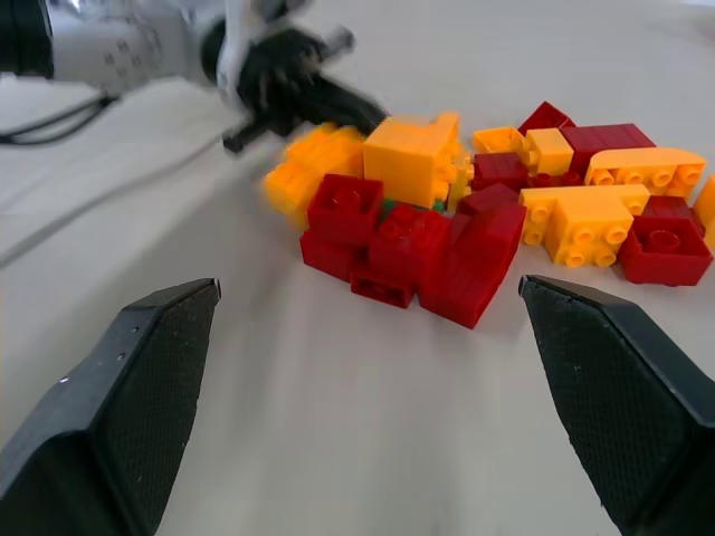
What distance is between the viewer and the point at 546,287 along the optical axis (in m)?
0.092

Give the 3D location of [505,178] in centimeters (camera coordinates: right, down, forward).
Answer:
(8.8, -5.1, 25.1)

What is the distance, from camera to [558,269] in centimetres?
22.9

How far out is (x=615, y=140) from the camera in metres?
0.250

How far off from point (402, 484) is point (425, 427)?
0.95 inches

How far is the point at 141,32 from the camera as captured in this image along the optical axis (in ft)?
0.862

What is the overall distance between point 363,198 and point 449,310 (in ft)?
0.222

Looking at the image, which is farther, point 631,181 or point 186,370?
point 631,181

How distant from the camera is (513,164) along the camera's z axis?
26.1cm

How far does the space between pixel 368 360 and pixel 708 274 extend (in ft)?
0.594

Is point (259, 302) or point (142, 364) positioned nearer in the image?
point (142, 364)

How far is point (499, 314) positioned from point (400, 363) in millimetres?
56

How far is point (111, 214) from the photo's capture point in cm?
29.2

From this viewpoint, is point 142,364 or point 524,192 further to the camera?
point 524,192

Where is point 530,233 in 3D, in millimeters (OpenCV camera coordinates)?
(96, -18, 235)

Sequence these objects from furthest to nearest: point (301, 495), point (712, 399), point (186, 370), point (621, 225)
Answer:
1. point (621, 225)
2. point (301, 495)
3. point (186, 370)
4. point (712, 399)

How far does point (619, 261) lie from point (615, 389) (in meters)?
0.189

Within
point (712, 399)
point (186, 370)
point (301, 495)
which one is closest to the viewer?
point (712, 399)

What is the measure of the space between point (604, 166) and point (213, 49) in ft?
0.770

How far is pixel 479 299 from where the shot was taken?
0.655ft

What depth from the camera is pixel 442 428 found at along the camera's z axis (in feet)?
0.570

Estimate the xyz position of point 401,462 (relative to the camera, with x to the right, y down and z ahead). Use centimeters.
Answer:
(1.9, 7.3, 16.5)

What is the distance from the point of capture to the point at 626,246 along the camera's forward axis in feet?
0.721
